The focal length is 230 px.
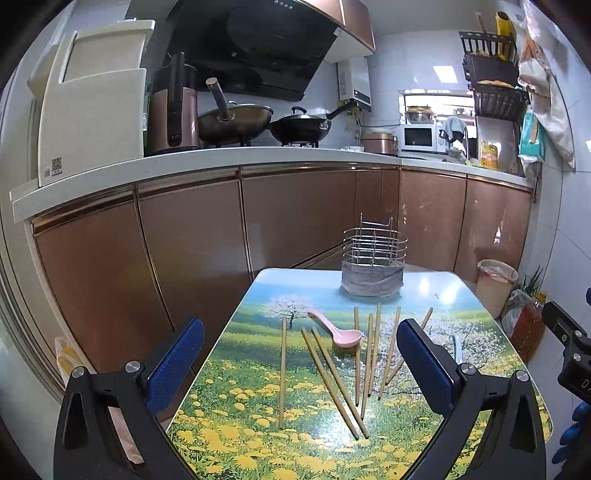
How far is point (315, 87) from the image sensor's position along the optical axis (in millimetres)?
1327

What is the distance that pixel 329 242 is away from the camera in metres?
0.879

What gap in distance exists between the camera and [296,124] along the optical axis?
90.6 cm

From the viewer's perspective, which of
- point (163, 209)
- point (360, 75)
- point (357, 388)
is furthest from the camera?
point (360, 75)

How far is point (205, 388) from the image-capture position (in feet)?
0.923

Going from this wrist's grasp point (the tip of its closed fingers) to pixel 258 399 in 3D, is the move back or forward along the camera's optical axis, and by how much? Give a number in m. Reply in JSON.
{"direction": "forward", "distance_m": 0.141}

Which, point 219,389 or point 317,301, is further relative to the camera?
point 317,301

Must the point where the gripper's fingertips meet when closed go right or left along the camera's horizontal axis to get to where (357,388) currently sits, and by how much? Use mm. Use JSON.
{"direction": "right", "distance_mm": 85}

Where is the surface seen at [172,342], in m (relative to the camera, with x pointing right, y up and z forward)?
(-0.054, -0.038, 0.080)

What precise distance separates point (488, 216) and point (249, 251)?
4.255ft

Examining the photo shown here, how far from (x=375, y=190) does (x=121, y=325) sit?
1.139 meters

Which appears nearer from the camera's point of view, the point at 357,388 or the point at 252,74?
the point at 357,388

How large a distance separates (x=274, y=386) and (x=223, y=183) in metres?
0.439

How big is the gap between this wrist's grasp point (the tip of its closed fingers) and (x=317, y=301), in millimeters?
383

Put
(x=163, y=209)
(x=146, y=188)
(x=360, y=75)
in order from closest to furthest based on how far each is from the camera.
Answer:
(x=146, y=188)
(x=163, y=209)
(x=360, y=75)

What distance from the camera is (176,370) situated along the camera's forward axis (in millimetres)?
76

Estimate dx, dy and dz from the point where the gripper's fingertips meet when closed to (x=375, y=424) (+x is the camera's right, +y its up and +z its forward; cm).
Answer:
(10.0, -19.0, 9.2)

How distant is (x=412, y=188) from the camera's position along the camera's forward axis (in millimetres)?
1283

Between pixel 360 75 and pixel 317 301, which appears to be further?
pixel 360 75

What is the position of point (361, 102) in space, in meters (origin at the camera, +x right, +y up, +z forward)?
(0.498, 1.211, 1.513)

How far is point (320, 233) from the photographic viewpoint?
821 millimetres

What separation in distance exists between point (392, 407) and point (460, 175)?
130.4cm

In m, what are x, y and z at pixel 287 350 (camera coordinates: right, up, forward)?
(-0.021, -0.170, 0.367)

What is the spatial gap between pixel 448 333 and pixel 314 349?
0.878 ft

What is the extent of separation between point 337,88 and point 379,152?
2.096 feet

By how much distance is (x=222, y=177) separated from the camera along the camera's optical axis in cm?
49.6

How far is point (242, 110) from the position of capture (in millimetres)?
630
